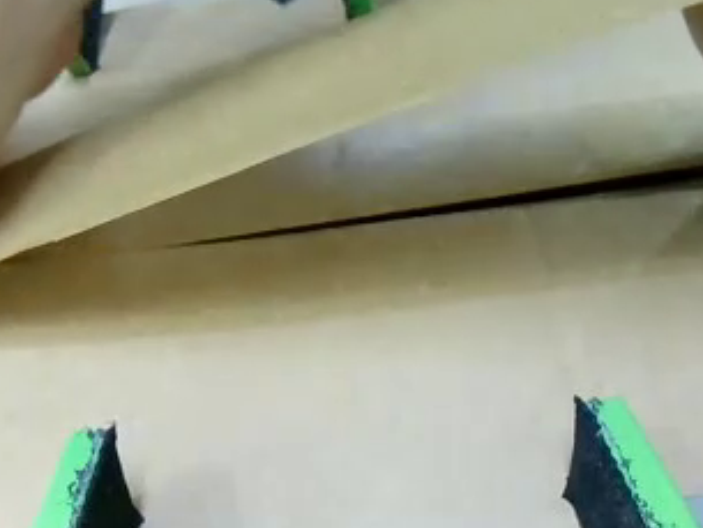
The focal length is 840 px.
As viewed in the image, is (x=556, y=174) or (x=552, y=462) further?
(x=556, y=174)

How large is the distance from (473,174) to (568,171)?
0.92 inches

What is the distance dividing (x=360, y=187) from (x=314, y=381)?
61mm

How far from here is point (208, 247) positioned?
192 mm

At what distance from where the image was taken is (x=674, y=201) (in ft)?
0.629

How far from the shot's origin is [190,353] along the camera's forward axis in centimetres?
16.8

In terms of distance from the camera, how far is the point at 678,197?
0.192 m

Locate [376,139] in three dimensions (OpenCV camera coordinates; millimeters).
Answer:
(7, -32, 216)

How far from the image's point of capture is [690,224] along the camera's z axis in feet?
0.596

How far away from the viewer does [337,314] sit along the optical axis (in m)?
0.171

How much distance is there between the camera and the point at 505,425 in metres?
0.149

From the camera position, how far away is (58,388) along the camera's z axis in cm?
16.9

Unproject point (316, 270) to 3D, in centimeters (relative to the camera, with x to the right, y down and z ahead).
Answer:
(-0.7, 0.2, 18.1)

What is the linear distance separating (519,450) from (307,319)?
51 millimetres

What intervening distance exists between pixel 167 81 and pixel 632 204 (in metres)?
0.139

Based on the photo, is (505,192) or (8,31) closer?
(8,31)

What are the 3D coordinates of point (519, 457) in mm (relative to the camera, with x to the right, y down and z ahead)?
(30, 34, 144)

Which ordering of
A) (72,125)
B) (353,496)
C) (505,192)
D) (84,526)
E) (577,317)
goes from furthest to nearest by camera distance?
(72,125)
(505,192)
(577,317)
(353,496)
(84,526)

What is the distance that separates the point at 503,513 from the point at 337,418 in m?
0.036

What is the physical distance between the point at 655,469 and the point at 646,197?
9.7cm

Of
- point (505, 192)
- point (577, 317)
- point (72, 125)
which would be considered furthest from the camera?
point (72, 125)

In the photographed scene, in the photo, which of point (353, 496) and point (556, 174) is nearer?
point (353, 496)

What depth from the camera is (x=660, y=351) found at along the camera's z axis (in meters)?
0.156
